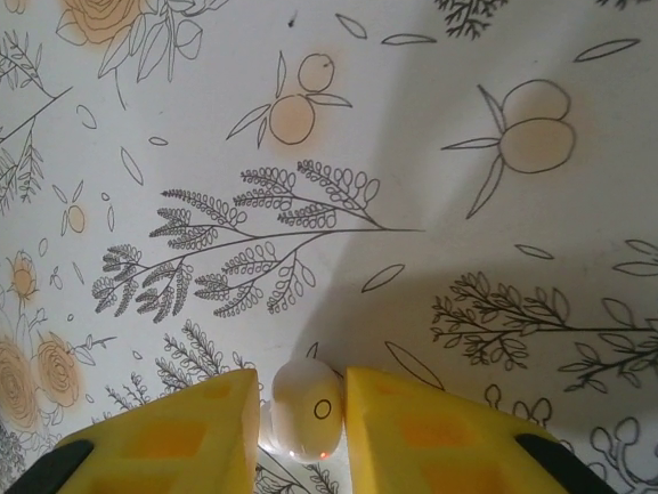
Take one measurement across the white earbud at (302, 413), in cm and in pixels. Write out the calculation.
Real span ≈ 2.1 cm
Opposite edges: (298, 460), (309, 357)
Span in the image = sqrt((309 - 298)^2 + (460 - 357)^2) = 104 px
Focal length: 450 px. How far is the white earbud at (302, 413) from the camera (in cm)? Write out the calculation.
Distance = focal length * real span / span in the image = 450 * 2.1 / 104 = 9.1 cm
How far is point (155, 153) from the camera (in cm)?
12.1
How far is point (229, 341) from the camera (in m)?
0.117
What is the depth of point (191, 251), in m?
0.120
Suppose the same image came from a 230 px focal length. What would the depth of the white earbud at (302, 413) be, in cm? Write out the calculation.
Distance = focal length * real span / span in the image = 230 * 2.1 / 104 = 4.6 cm
